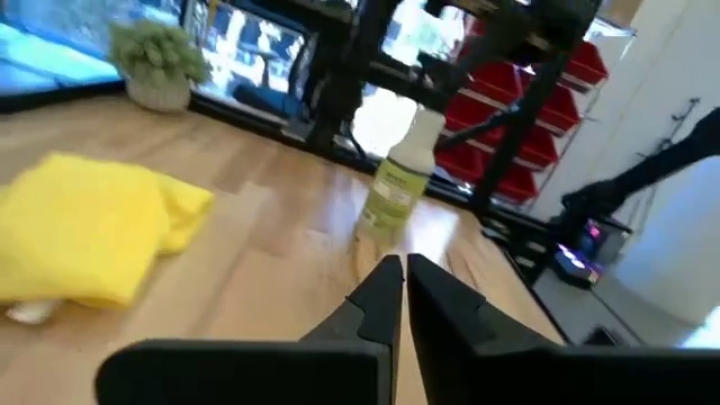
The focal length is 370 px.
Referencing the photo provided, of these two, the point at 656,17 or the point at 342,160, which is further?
the point at 656,17

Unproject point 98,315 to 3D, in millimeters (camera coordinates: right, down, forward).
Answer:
(-184, 75, 250)

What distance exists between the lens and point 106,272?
24.3 cm

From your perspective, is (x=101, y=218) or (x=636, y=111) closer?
(x=101, y=218)

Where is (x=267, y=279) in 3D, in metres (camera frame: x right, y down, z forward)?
(-0.093, 0.070, 0.353)

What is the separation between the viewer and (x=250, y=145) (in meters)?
0.664

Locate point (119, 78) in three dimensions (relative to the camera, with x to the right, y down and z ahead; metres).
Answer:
(-0.419, -0.222, 0.620)

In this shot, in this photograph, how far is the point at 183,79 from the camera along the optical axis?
1.974 feet

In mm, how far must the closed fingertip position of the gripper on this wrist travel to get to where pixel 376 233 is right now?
396

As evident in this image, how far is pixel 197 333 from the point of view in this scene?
268mm

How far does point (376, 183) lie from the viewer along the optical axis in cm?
49.1

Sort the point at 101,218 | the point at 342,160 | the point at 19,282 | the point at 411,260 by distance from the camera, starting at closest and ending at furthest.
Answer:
1. the point at 411,260
2. the point at 19,282
3. the point at 101,218
4. the point at 342,160

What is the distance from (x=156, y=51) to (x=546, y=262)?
0.885m

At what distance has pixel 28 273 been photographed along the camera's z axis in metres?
0.227

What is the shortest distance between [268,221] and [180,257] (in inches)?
5.20

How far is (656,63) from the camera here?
2382 mm

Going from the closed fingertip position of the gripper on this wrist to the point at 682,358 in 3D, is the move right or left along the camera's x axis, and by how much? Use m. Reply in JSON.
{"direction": "right", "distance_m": 0.021}

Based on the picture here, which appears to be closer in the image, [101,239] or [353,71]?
[101,239]

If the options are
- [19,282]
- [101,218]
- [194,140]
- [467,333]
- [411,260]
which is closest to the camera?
[467,333]

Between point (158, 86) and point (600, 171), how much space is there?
9.615ft

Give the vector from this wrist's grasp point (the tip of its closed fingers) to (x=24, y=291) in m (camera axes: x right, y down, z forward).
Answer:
(-0.220, 0.033, 0.113)

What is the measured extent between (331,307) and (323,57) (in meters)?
0.924

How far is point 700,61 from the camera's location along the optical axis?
2.360m

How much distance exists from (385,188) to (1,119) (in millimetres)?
457

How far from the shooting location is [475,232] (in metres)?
0.720

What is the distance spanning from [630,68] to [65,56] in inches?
169.48

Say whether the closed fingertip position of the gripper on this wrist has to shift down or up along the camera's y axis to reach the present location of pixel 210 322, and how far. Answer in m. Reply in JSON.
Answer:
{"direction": "down", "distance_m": 0.071}
